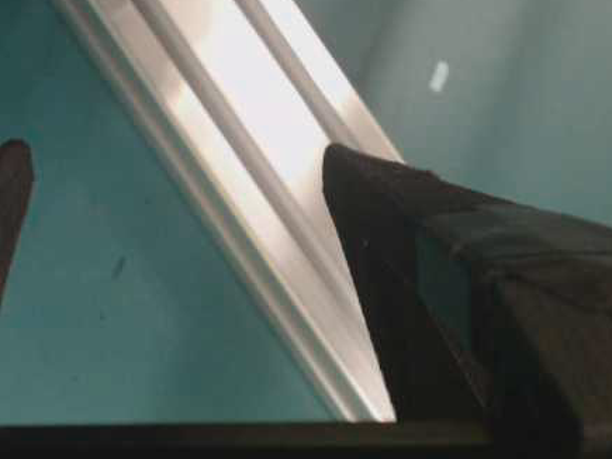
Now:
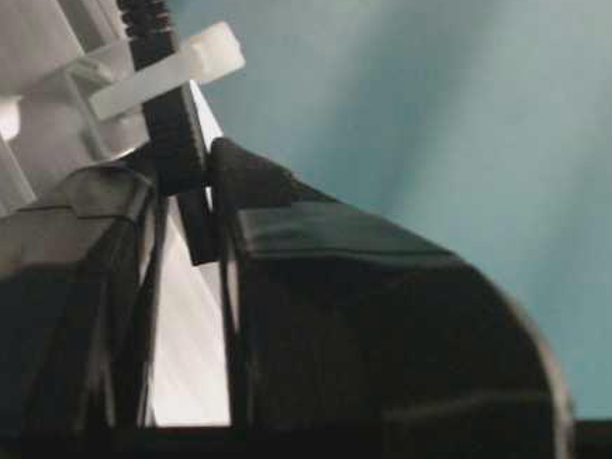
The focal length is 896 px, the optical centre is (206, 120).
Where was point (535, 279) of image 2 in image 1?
[501, 71]
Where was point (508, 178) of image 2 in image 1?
[472, 4]
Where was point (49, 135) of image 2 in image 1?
out of view
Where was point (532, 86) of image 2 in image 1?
out of view
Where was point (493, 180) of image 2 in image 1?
[461, 6]
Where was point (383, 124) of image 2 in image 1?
out of view
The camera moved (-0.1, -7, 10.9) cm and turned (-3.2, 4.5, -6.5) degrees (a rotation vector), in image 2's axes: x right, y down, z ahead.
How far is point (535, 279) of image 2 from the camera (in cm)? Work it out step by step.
Match in image 1: (501, 71)
Lens distortion: small
Without the rotation = (501, 71) rotated by (3.2, -4.5, 6.5) degrees = (432, 52)
Parallax in y = 52 − 279 = -227 px
Pixels from centre = 52 − 120 = -68 px
Depth = (focal length × move down − pixels from centre × move ahead) / parallax = (896 × (-7) − (-68) × 10.9) / (-227) = (-6272 − (-741.2)) / (-227) = -5530.8 / (-227) = 24.4 cm
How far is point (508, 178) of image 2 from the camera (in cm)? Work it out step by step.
Match in image 1: (472, 4)
Lens distortion: small
Without the rotation = (472, 4) rotated by (3.2, -4.5, 6.5) degrees = (413, -18)
Parallax in y = -18 − 178 = -196 px
Pixels from centre = -18 − 120 = -138 px
Depth = (focal length × move down − pixels from centre × move ahead) / parallax = (896 × (-7) − (-138) × 10.9) / (-196) = (-6272 − (-1504.2)) / (-196) = -4767.8 / (-196) = 24.3 cm
